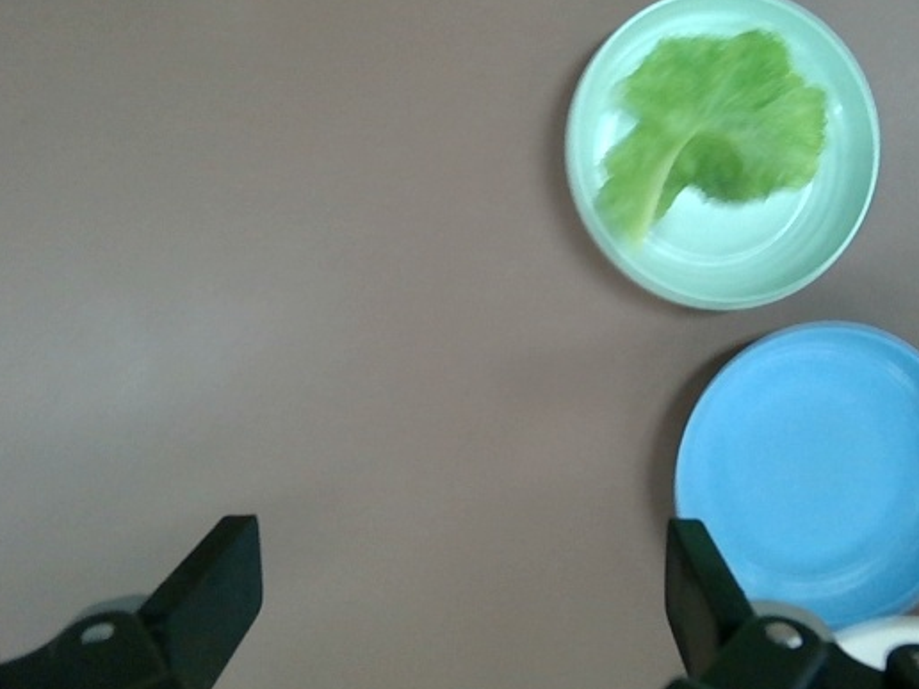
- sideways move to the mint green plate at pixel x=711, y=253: 0.142 meters right
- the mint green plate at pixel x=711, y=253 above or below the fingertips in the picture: Above
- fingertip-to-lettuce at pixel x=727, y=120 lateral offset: 0.148 meters right
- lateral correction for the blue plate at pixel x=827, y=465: Right
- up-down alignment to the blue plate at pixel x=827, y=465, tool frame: 0.075 meters down
